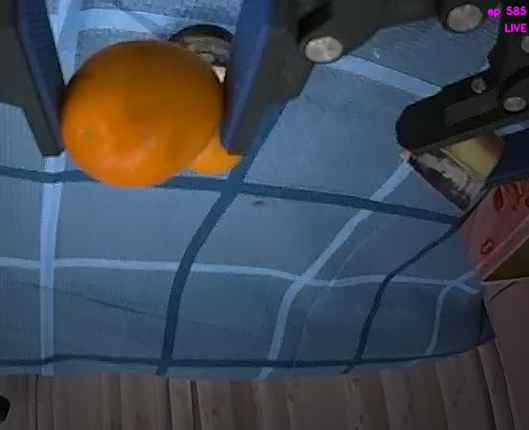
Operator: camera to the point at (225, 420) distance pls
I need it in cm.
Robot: 141.6 cm
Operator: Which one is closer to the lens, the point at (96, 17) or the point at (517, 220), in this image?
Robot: the point at (96, 17)
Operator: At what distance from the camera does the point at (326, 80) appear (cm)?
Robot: 23.1 cm
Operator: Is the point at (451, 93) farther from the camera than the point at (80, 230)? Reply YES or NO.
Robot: NO
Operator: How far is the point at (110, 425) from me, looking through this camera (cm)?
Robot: 174.9 cm
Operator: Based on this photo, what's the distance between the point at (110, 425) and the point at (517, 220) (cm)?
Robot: 184.2 cm
